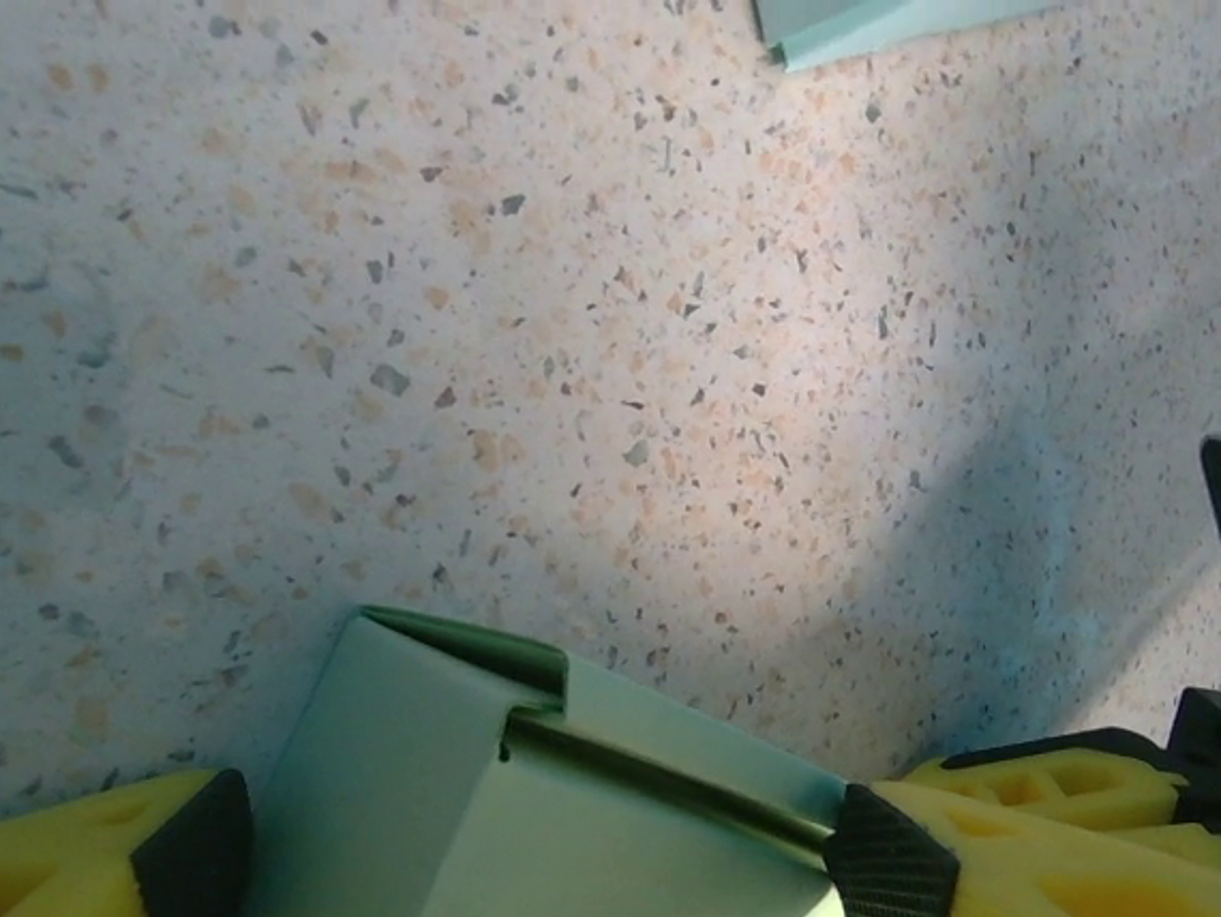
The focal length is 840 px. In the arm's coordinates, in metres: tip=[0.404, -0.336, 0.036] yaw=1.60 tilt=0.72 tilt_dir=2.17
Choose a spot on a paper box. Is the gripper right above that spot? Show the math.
Paper box: at (453, 877)
Where the gripper would land: (546, 819)
Offset right in the image ≈ -0.021 m
Offset up in the image ≈ 0.008 m, after correcting for the viewing angle (in raw pixels, the point is below the landing spot)
Image right, in the arm's axes = (cos(yaw), sin(yaw)) = (cos(1.60), sin(1.60)) = (-0.029, 1.000)
Image up, in the arm's axes = (-sin(yaw), cos(yaw)) = (-1.000, -0.029)
Move = offset right × image right + offset up × image up = -0.021 × (-0.029, 1.000) + 0.008 × (-1.000, -0.029) = (-0.007, -0.021) m
Target = tip + move = (0.404, -0.336) + (-0.007, -0.021) = (0.397, -0.357) m
Distance to move = √((-0.007)² + (-0.021)²) = 0.022 m
Lined up (within 0.02 m)? 0.022 ≥ 0.02, so no
